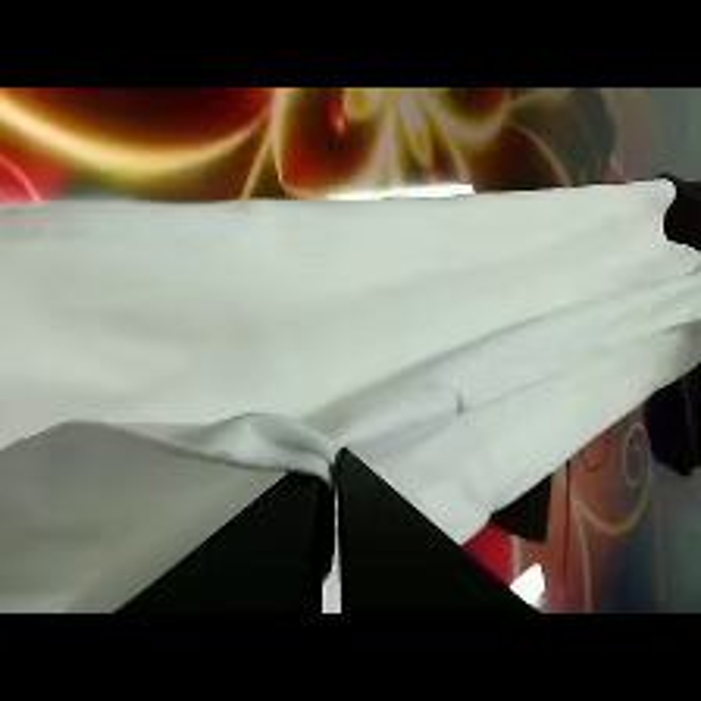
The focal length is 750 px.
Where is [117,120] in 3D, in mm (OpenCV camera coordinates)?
(-84, -97, 300)

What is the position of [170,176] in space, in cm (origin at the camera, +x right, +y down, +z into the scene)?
(-6.5, -7.8, 31.5)

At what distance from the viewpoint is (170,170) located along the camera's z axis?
0.32m

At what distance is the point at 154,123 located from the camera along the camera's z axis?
12.26 inches

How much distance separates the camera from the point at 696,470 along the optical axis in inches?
28.00

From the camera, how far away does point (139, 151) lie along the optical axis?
0.30 m

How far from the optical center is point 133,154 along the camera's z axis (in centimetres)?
30.3

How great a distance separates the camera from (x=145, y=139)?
0.31 meters

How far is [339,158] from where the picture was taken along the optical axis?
38.8 cm

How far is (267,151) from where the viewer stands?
1.160 feet

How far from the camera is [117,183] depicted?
297mm

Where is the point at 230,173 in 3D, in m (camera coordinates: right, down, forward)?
(-0.043, -0.085, 0.337)
